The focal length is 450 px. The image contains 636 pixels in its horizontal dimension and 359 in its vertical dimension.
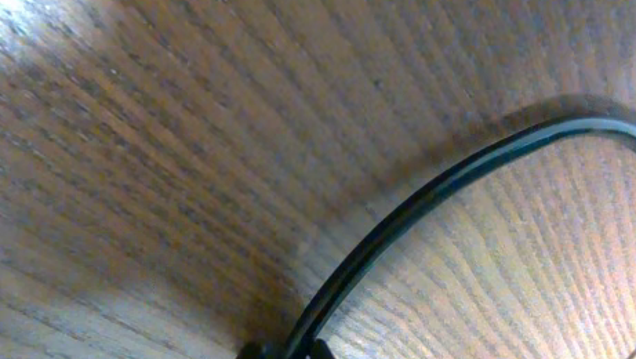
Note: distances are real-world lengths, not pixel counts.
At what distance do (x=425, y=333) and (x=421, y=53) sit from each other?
0.232ft

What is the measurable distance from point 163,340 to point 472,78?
71 mm

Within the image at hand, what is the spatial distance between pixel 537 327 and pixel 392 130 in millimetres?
92

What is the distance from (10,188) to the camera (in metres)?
0.056

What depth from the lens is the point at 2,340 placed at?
2.59 inches

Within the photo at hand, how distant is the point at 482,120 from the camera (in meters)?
0.082

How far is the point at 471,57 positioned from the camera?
0.244ft

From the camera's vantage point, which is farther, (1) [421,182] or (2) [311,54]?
(1) [421,182]

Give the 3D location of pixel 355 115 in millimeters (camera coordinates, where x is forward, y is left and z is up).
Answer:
(71, -6, 10)

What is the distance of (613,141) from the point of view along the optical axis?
10.0 centimetres

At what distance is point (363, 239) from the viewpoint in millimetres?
86

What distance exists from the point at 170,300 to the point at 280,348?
0.092ft

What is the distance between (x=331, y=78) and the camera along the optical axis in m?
0.066

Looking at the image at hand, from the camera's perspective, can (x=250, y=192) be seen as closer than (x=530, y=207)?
Yes

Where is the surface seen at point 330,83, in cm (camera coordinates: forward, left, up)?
(6.7, -0.2, 1.4)

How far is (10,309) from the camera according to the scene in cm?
6.4

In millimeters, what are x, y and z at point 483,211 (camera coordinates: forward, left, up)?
(95, -34, -7)

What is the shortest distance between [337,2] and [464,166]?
40 millimetres

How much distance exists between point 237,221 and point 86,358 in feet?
0.123

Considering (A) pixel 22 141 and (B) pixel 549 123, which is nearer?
(A) pixel 22 141

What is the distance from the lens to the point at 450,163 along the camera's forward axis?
0.085 metres
